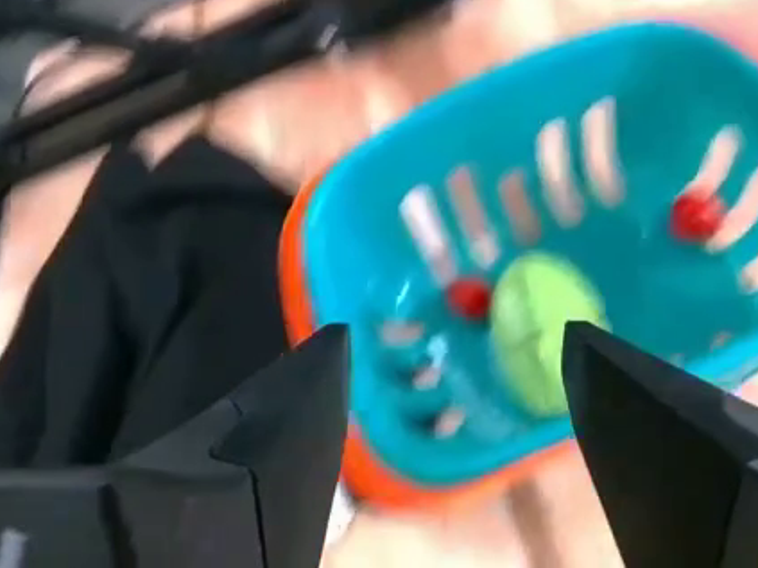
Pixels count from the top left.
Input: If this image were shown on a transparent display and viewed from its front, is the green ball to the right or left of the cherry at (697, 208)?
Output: left
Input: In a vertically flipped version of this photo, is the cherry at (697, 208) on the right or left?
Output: right
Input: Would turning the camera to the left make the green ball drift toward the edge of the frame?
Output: yes
